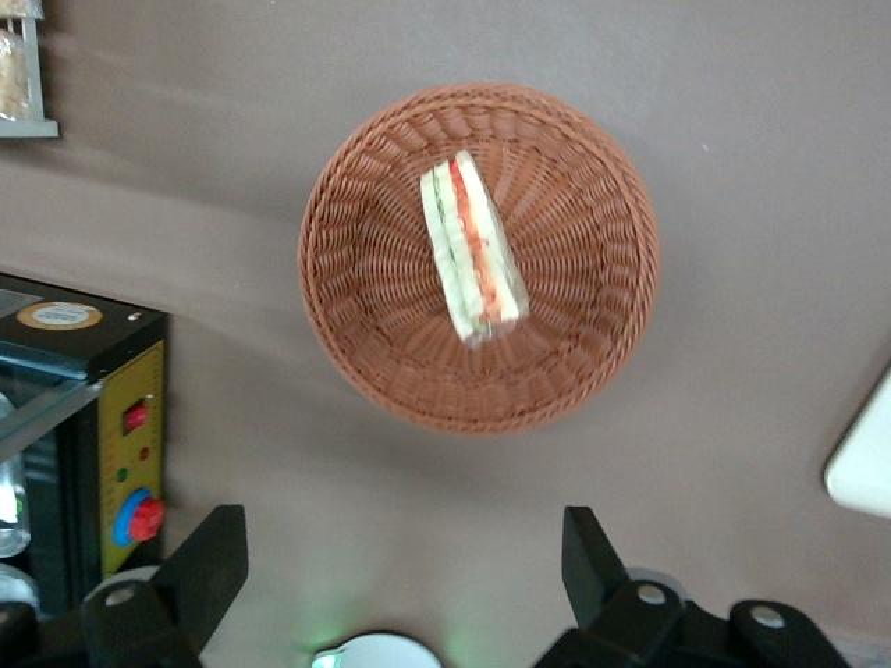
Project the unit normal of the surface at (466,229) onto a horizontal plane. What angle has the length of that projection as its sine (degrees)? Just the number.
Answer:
41
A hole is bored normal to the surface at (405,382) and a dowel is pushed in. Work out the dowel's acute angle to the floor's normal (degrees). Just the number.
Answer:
55
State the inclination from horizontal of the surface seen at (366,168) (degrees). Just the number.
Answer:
60
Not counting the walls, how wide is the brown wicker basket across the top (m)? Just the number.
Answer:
0.274
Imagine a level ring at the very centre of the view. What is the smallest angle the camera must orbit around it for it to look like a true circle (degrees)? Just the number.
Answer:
21
